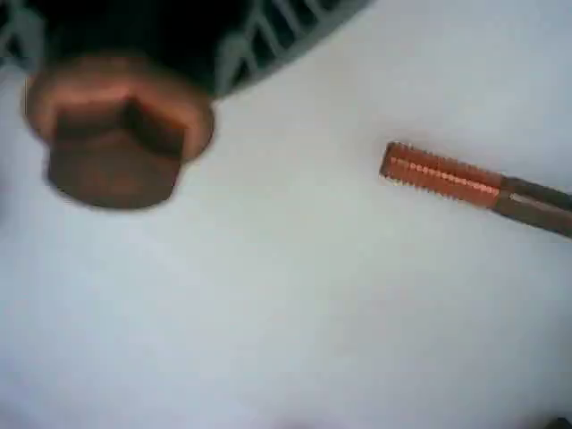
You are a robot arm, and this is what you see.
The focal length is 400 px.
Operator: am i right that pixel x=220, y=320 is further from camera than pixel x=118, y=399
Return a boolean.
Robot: True
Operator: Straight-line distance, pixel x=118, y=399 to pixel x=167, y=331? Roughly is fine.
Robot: ~4 cm.
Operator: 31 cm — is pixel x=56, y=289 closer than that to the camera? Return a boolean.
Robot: True
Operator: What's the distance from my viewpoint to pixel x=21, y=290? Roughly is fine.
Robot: ~21 cm.
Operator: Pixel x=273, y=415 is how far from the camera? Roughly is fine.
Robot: ~20 cm.
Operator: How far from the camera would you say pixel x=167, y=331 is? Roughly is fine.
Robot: ~21 cm.
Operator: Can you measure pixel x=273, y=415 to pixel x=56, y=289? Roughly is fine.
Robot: ~13 cm.
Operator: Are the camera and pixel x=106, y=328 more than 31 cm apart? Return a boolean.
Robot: False
